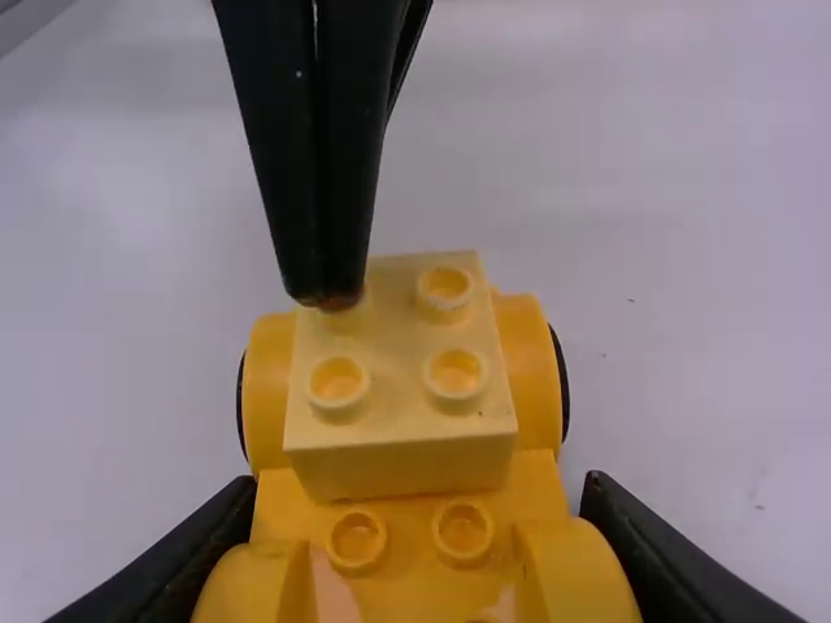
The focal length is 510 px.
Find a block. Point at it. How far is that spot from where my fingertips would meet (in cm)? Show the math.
Where the fingertips would meet: pixel (420, 504), depth ≈ 9.5 cm
Block: pixel (400, 457), depth ≈ 7.5 cm
Forward = object depth - fingertip depth = 7.5 - 9.5 = -2.0 cm
Right of the fingertips ≈ -0.3 cm
Down from the fingertips ≈ -1.4 cm
Total distance = sqrt(forward^2 + right^2 + down^2) = sqrt((-2.0)^2 + (-0.3)^2 + (-1.4)^2) = 2.5 cm
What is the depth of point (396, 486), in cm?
8.1
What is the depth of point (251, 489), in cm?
8.8
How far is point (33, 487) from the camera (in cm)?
11.4
